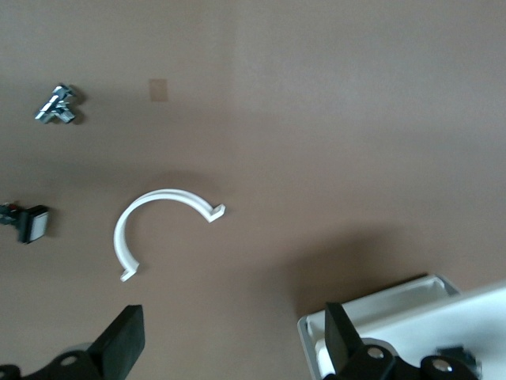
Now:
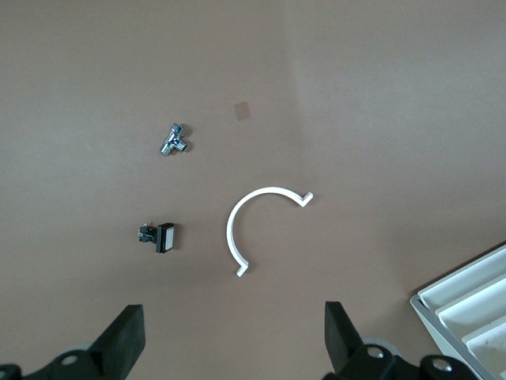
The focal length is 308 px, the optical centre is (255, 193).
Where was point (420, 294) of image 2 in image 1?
[308, 317]
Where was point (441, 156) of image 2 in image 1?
[367, 195]
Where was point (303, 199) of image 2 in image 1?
[213, 212]
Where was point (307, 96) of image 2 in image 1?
[243, 93]
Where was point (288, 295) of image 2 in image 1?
[178, 302]
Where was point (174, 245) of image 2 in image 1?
[46, 232]
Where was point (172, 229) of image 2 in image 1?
[45, 216]
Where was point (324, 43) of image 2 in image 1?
[280, 31]
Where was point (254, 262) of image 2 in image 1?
[145, 265]
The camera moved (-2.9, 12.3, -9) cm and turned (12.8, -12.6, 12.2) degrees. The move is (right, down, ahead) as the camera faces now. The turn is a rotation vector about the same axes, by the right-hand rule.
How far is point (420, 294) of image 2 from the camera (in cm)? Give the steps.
Same point in image 1: (308, 317)
Lens distortion: small
Corrected for the turn = (308, 317) rotated by (-12.8, 12.6, -12.2) degrees = (434, 395)
Disparity in y = 395 − 294 = 101 px
Pixels from centre = 395 − 193 = 202 px
Depth = (focal length × move down − pixels from centre × move ahead) / disparity = (308 × 12.3 − 202 × (-9)) / 101 = (3788.4 − (-1818)) / 101 = 5606.4 / 101 = 55.5 cm
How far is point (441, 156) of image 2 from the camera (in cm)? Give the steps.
Same point in image 1: (367, 195)
Lens distortion: small
Corrected for the turn = (367, 195) rotated by (-12.8, 12.6, -12.2) degrees = (460, 234)
Disparity in y = 234 − 156 = 78 px
Pixels from centre = 234 − 193 = 41 px
Depth = (focal length × move down − pixels from centre × move ahead) / disparity = (308 × 12.3 − 41 × (-9)) / 78 = (3788.4 − (-369)) / 78 = 4157.4 / 78 = 53.3 cm
